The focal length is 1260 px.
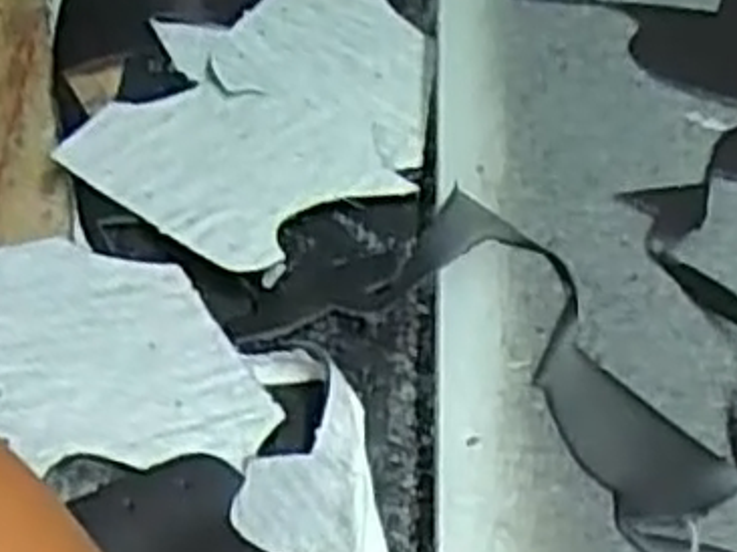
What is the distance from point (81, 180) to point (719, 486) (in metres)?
0.280

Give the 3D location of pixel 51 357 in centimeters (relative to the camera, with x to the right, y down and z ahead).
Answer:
(-11.8, 3.0, 48.2)

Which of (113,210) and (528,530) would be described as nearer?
(528,530)

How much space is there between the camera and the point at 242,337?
0.501m

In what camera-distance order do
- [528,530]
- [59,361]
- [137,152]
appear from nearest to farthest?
[528,530]
[59,361]
[137,152]

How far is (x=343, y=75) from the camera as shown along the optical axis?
0.590 metres

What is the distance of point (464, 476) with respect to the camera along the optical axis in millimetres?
450

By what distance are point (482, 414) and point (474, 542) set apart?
0.049 meters

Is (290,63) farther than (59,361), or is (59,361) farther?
(290,63)

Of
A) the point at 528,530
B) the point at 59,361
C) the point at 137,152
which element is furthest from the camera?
the point at 137,152

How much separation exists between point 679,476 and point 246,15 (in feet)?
0.954

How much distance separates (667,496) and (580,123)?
173mm

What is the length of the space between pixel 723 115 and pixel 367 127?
15.9 centimetres

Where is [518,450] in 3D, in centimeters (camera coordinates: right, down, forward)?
(5.4, 6.3, 45.4)

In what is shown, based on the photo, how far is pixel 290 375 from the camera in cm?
50.3

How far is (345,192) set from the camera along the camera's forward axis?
21.53 inches

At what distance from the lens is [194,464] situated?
47.3 centimetres

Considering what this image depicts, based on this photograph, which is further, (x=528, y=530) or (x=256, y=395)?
(x=256, y=395)

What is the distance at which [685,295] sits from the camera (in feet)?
1.604

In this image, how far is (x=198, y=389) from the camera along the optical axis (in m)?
0.486

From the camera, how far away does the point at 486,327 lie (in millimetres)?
485

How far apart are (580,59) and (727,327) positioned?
5.84 inches

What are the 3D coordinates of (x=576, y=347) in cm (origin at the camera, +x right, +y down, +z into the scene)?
(7.9, 2.7, 47.6)
